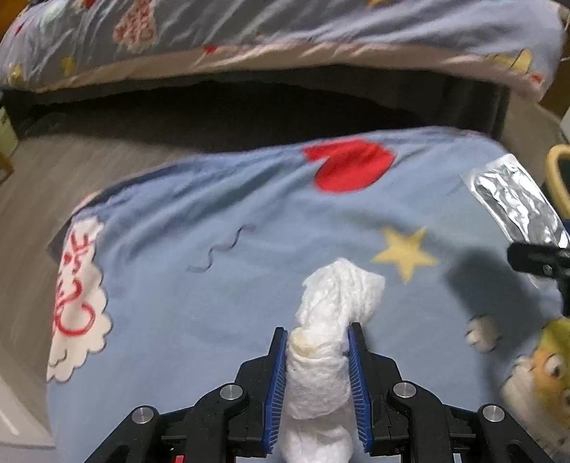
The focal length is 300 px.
[request] Taking 20 in as the threshold, is the surface at x=239, y=122 beyond it from the camera? Reply YES or NO.
[reply] YES
[request] 1.3 in: is the surface at x=176, y=424 farther than that from the camera? Reply YES or NO.
[reply] YES
[request] Would you say the surface at x=70, y=276 or the surface at x=541, y=254 is farther from the camera?
[reply] the surface at x=70, y=276
